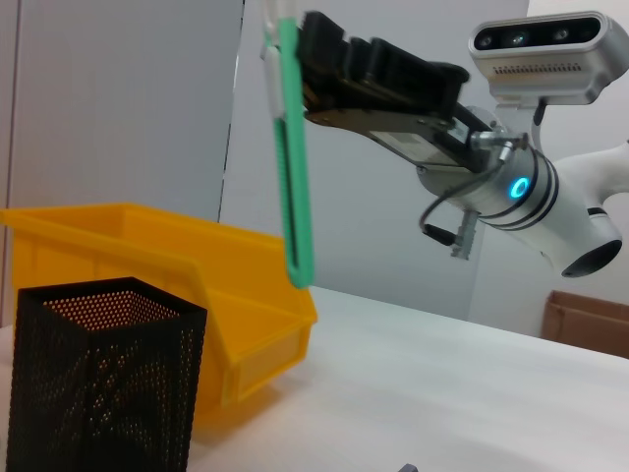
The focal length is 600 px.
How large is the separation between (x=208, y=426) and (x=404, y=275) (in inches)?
20.97

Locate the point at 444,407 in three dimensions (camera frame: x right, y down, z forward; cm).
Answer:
(11.5, 14.2, 50.8)

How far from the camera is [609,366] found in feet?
2.223

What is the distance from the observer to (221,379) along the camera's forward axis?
383 mm

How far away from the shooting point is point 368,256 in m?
0.905

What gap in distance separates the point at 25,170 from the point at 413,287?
566 millimetres

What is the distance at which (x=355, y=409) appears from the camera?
480mm

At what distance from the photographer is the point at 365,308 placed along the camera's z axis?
76.5cm

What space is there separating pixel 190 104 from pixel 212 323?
1.559 ft

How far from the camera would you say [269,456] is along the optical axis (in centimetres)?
39.5

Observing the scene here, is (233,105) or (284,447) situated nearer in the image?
(284,447)

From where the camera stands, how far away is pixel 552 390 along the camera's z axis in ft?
1.911

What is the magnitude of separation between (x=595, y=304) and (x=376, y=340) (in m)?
2.091

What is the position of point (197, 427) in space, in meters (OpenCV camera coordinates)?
(-0.077, 0.131, 0.418)

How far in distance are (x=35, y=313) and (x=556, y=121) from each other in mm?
2308

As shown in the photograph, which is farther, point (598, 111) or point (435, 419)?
point (598, 111)

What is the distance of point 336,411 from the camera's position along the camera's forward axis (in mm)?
473

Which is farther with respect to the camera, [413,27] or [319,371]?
[413,27]

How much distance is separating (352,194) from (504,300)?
1.792 metres

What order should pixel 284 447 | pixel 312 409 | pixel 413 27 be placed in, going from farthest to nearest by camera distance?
pixel 413 27 → pixel 312 409 → pixel 284 447

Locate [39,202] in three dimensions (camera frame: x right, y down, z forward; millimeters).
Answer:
(-249, -34, 561)

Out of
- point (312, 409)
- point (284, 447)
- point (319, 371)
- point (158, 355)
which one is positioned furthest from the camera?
point (319, 371)

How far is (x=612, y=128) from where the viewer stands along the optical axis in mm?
2260
